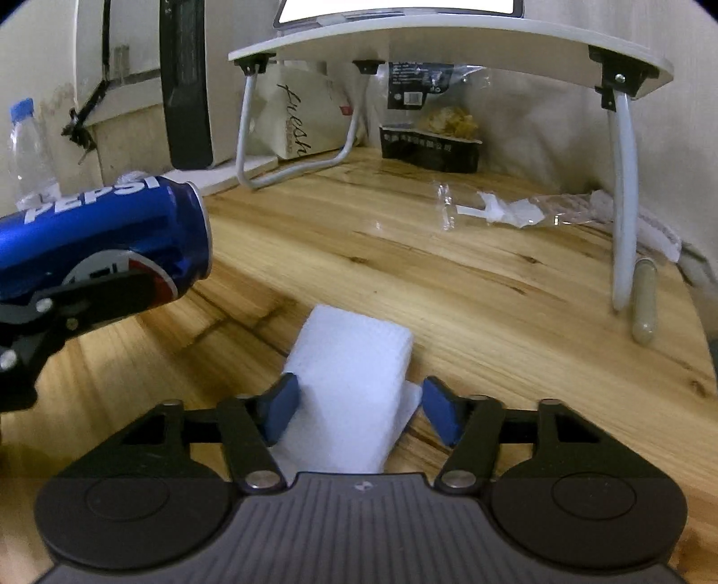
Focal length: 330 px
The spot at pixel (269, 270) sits 26.9 cm from the camera.
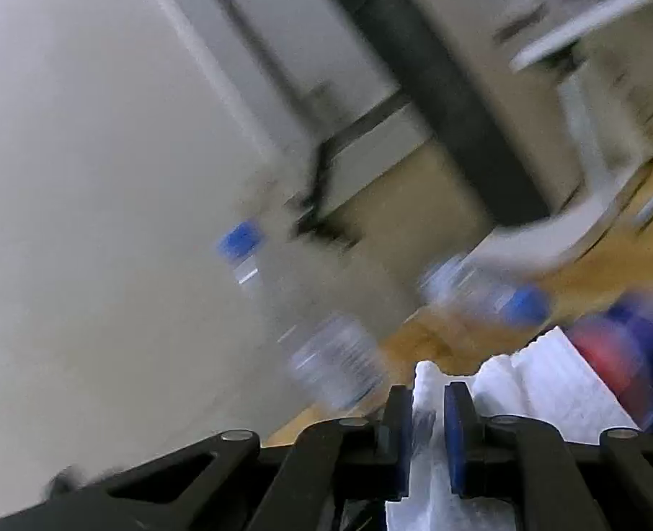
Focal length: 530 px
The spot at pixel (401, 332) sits 65.8 cm from the camera.
